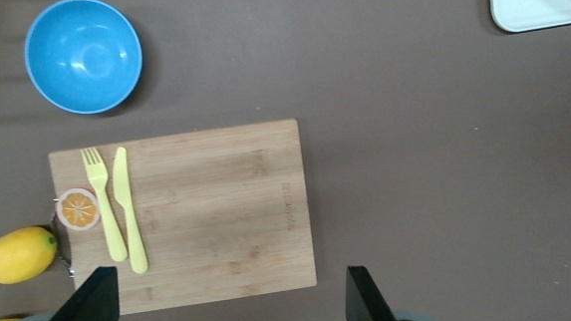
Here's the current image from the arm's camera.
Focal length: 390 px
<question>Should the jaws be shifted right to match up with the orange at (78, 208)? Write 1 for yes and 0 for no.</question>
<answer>0</answer>
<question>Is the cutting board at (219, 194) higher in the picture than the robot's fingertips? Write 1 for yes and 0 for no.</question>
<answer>1.</answer>
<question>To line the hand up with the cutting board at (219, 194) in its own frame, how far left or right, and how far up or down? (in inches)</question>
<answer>Move 1.6 in left and 2.2 in down.</answer>
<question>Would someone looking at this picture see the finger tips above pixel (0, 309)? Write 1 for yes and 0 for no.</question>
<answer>1.</answer>
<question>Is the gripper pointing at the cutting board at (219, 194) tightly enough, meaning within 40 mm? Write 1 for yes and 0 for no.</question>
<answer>0</answer>
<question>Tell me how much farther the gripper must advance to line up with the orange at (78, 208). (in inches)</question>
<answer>Looks like 13.2 in.</answer>
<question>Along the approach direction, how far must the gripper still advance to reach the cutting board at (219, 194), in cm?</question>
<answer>Roughly 34.9 cm.</answer>
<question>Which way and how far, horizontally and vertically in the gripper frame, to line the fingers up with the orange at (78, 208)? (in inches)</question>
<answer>Move the gripper 8.9 in left and 2.9 in down.</answer>
